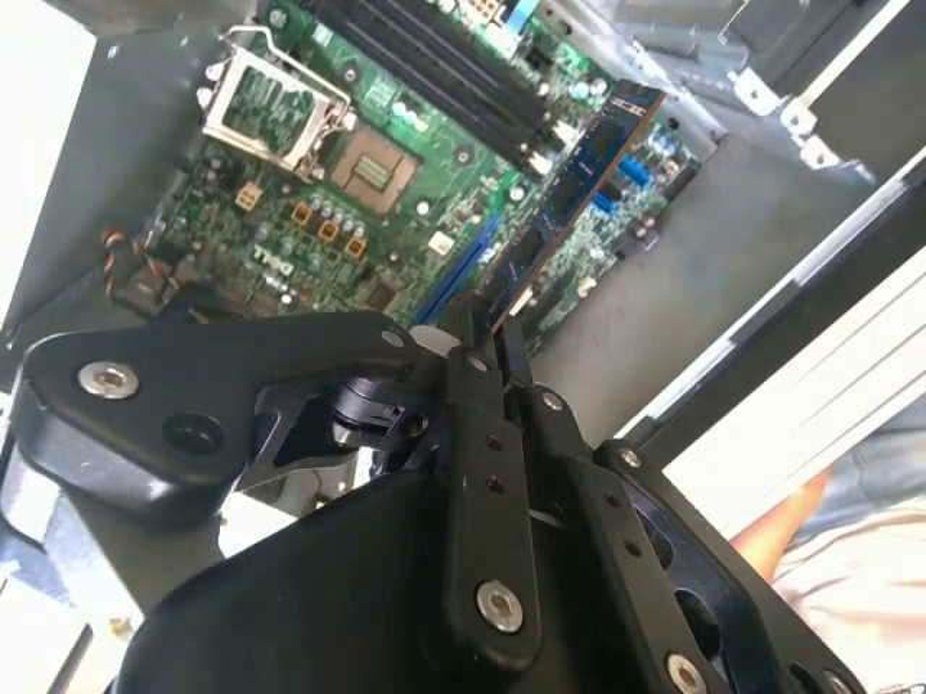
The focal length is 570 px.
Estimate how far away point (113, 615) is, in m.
0.062
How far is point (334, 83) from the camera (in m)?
0.307
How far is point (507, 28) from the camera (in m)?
0.278
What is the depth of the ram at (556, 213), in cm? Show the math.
Real size ≈ 6.5 cm
Opposite edges: (490, 311), (644, 85)
Size in the image = sqrt((644 - 490)^2 + (311 - 85)^2) = 273 px
Distance from the camera = focal length * real size / size in the image = 570 * 6.5 / 273 = 13.6 cm
